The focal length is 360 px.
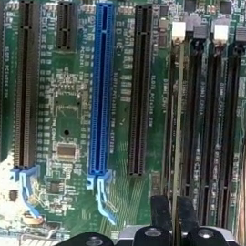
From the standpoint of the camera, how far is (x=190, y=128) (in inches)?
7.53

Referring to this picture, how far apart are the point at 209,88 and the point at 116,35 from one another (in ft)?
0.189

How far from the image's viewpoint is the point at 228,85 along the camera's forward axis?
0.186m

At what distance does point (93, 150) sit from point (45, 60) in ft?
0.184

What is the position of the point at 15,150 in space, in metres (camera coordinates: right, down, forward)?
(-0.057, 0.015, 0.195)

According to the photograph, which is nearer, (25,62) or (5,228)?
(25,62)

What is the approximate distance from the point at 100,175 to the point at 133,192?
0.023 m

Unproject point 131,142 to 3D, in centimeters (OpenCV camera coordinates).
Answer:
(0.5, 1.0, 19.0)

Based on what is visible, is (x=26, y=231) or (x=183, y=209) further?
(x=26, y=231)

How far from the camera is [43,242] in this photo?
204 mm

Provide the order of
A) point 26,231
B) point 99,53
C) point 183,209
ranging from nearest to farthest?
point 183,209
point 99,53
point 26,231

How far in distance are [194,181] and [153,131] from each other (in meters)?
0.035

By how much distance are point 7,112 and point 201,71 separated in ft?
0.355

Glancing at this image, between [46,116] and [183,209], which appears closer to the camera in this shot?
[183,209]

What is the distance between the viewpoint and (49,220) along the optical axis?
207 mm

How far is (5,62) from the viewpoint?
19.8cm

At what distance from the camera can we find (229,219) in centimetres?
19.6

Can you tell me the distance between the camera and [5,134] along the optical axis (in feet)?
0.664

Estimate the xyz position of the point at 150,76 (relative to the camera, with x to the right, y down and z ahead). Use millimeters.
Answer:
(15, -25, 192)

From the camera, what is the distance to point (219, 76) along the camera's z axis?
0.186 meters

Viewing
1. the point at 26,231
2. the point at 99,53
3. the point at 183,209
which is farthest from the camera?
the point at 26,231

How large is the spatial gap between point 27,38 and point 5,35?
0.018m

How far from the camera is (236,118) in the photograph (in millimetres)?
191
